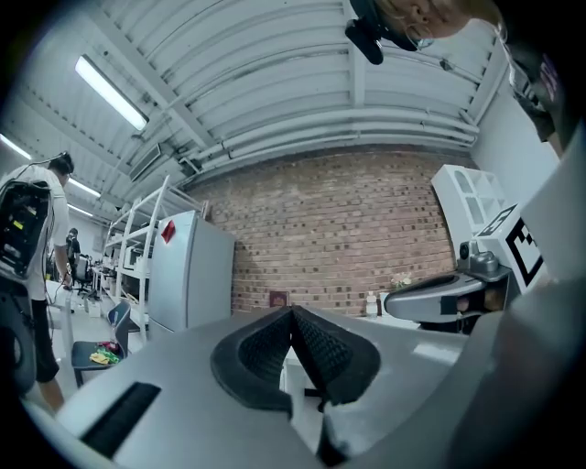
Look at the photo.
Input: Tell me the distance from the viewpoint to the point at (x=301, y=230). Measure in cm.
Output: 130.2 centimetres
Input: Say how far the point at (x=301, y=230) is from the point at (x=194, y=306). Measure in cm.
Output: 107.8 centimetres
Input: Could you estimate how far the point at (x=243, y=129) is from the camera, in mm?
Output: 1595 millimetres
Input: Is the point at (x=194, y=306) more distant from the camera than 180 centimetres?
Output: no
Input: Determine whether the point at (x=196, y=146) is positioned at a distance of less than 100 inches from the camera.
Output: yes
